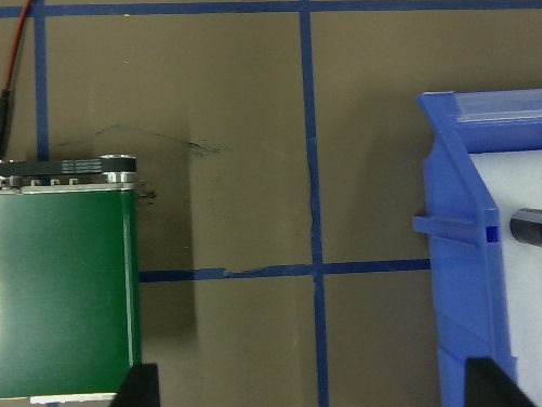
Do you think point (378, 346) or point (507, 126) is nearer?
point (507, 126)

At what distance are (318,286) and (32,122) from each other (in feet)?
0.963

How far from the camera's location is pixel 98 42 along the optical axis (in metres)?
0.443

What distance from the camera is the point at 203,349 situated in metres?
0.452

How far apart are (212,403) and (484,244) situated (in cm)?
27.4

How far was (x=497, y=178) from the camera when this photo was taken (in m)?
0.445

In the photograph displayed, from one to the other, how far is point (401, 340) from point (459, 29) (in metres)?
0.293

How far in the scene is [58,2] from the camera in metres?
0.440

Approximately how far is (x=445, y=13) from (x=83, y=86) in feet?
1.108

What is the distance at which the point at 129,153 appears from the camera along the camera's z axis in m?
0.445

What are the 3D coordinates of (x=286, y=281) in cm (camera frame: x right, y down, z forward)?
(1.4, 7.1, 45.5)

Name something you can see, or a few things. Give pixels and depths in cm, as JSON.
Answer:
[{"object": "blue bin", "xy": [452, 251], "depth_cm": 39.7}]

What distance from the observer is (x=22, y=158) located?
1.448ft

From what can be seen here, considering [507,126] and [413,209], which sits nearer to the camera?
[507,126]

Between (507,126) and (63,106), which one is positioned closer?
(507,126)

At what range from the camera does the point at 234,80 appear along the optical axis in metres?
0.449

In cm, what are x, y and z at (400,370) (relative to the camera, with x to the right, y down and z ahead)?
(11.9, 15.3, 46.2)

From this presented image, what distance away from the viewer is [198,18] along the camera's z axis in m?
0.447
